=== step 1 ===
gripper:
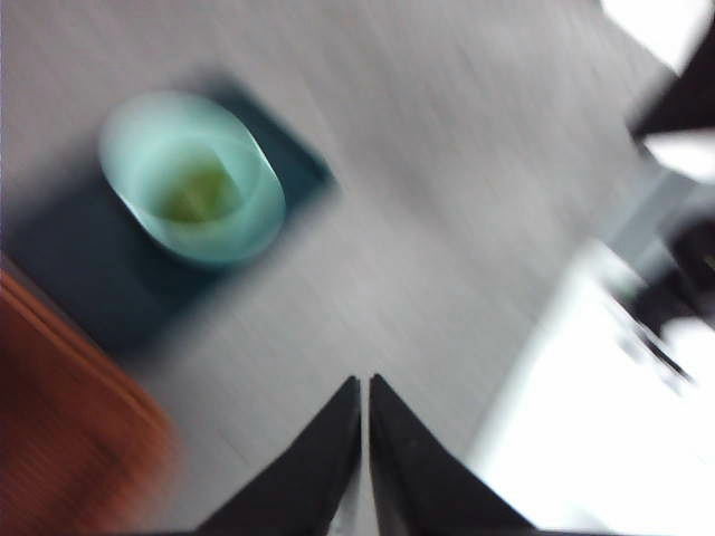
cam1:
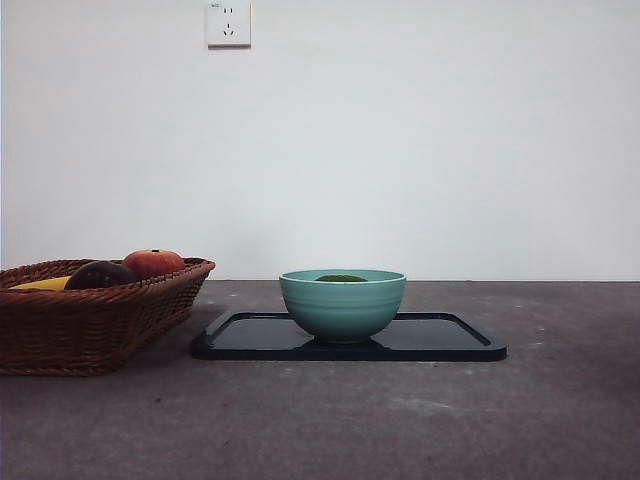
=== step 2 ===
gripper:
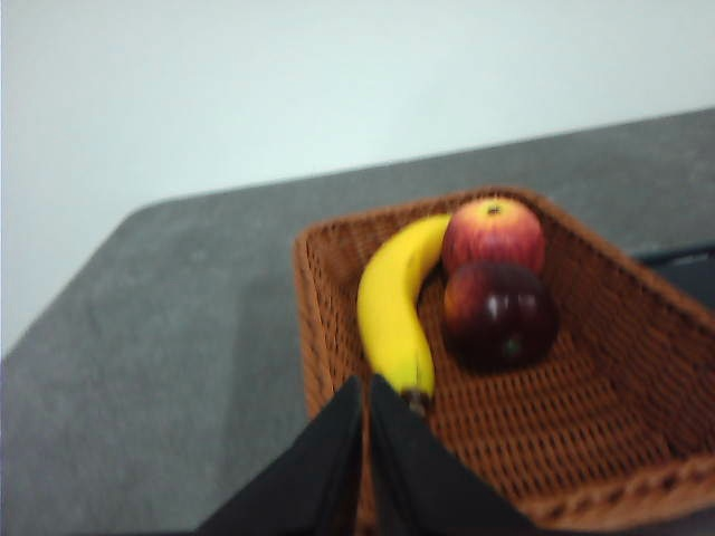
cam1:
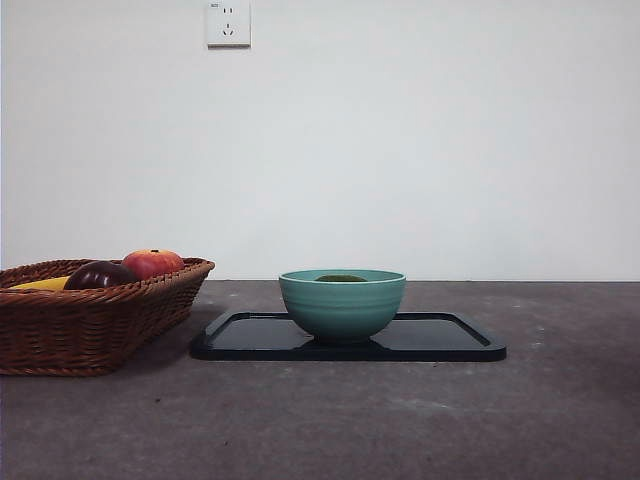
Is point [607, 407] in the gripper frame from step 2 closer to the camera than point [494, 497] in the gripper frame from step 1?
Nope.
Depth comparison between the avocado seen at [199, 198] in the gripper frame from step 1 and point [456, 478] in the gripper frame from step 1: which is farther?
avocado seen at [199, 198] in the gripper frame from step 1
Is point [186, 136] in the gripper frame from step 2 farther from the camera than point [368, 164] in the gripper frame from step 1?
Yep.
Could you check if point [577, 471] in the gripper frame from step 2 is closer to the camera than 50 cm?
Yep.
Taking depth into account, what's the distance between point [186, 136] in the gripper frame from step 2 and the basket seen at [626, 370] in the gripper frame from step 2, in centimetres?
58.9
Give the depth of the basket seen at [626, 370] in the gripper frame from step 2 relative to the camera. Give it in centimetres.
27.6
